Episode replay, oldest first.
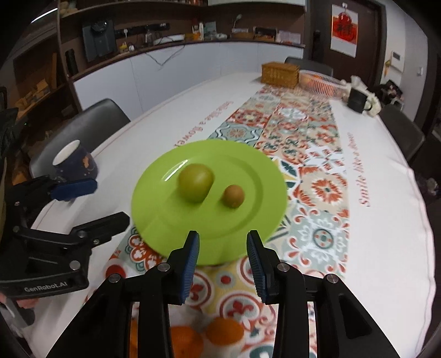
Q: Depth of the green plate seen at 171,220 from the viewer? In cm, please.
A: 21.3 cm
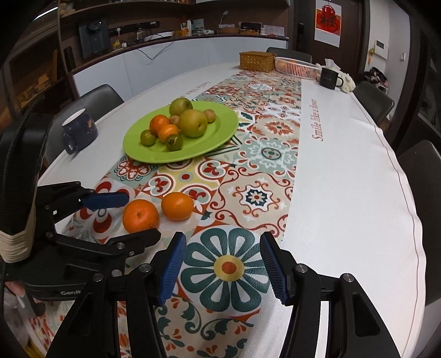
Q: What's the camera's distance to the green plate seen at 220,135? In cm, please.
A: 26.1 cm
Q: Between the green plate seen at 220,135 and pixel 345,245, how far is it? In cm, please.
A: 23.7 cm
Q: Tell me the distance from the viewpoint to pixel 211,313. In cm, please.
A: 12.3 cm
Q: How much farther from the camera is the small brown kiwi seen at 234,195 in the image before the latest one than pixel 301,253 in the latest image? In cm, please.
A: 5.4 cm
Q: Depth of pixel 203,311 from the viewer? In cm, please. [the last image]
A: 12.4 cm
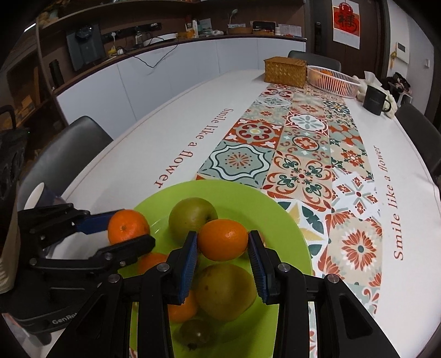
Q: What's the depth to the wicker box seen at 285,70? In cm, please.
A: 48.0 cm
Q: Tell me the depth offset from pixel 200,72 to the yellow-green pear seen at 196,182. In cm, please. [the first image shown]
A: -108.8 cm
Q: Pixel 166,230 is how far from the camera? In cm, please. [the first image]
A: 19.6 cm
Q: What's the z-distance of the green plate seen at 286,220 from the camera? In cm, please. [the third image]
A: 16.5 cm
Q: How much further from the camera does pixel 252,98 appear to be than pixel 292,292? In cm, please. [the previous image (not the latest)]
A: 34.8 cm
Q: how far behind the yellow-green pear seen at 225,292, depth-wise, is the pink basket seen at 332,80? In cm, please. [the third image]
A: 33.7 cm
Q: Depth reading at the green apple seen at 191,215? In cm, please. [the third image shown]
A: 14.7 cm
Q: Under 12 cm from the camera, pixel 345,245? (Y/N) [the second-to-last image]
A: N
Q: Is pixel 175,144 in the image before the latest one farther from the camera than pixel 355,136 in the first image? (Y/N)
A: N
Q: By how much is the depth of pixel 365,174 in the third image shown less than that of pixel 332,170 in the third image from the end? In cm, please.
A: 5.4 cm
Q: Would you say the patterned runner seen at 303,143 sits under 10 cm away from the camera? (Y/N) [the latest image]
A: N
